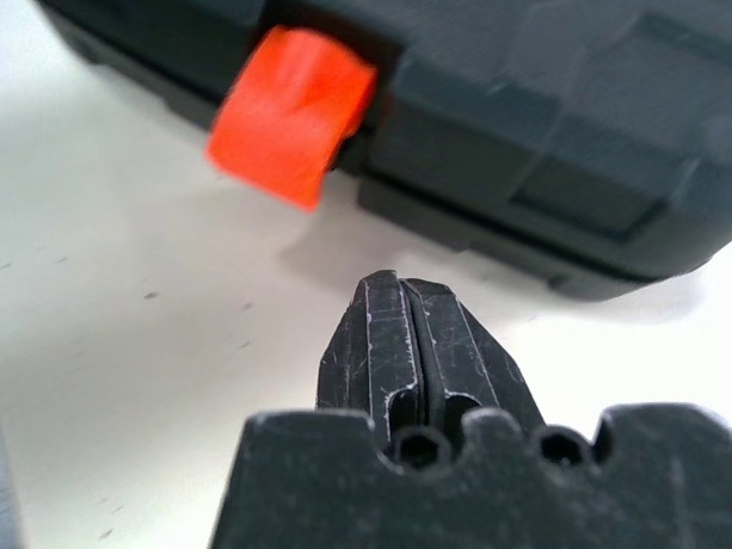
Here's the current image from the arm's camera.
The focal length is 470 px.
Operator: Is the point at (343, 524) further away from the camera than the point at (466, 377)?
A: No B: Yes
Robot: A
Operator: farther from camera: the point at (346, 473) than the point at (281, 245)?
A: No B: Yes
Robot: A
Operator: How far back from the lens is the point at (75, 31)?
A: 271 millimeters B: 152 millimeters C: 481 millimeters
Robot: B
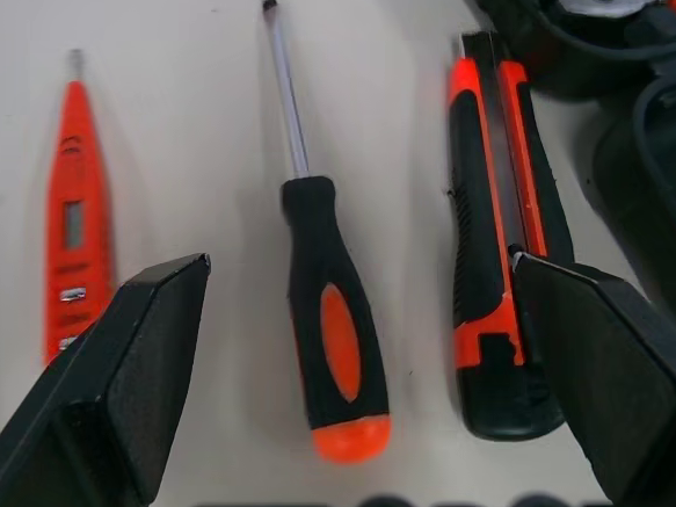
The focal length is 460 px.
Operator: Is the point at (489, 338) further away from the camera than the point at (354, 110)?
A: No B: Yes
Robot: A
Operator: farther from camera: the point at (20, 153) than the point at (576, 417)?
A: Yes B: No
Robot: A
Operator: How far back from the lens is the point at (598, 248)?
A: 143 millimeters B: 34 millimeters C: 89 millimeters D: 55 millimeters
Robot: A
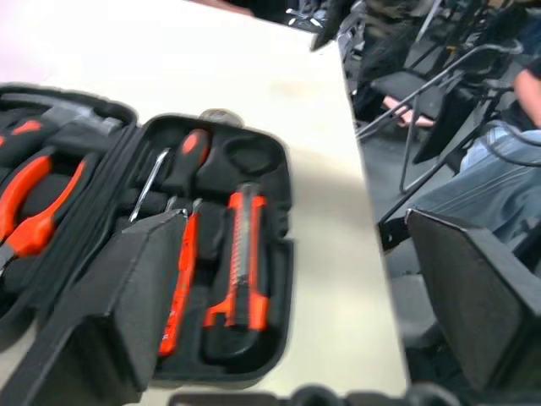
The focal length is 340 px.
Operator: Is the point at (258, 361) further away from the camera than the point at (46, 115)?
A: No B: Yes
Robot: A
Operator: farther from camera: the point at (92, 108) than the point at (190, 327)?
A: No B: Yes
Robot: B
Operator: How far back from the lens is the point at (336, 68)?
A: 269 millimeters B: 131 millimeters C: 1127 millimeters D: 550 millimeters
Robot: D
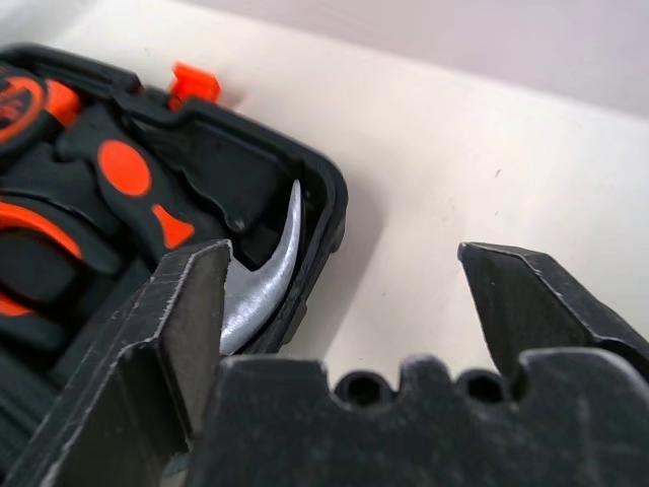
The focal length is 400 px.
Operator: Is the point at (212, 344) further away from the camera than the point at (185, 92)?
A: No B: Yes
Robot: A
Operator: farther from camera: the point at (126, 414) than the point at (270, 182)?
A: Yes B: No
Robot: B
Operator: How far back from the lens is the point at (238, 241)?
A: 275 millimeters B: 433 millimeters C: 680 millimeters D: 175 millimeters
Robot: D
